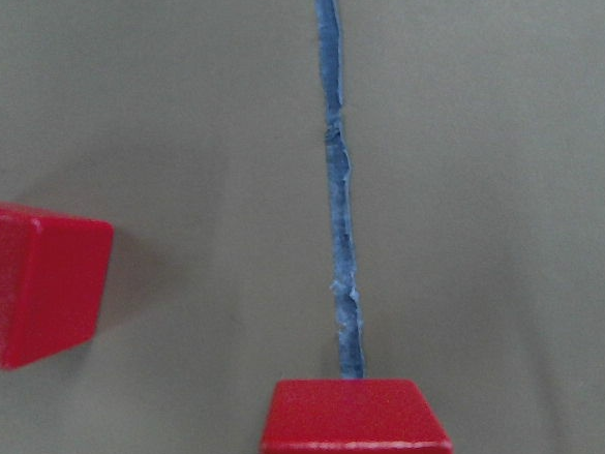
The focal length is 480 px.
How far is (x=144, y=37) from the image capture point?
0.647ft

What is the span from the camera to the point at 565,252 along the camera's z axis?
17.9cm

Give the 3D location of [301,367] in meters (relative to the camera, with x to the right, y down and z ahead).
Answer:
(0.000, 0.055, 0.187)

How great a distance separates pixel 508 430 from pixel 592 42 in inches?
5.92

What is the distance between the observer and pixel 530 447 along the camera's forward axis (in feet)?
0.586

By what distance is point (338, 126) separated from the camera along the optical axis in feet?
0.613

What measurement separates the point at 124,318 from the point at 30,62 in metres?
0.115

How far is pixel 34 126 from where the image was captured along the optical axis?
0.660ft

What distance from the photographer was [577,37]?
0.180 meters

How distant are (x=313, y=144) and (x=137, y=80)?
3.07 inches

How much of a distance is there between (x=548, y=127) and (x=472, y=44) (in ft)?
0.142

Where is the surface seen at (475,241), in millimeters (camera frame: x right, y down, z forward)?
(66, 6, 182)

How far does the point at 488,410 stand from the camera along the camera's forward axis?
0.592ft

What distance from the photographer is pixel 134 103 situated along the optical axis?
0.646 ft

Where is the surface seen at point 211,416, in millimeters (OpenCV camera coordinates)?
(-36, 75, 191)

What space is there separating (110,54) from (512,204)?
0.565 ft

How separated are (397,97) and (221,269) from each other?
97 millimetres

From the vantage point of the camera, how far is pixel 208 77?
194 millimetres
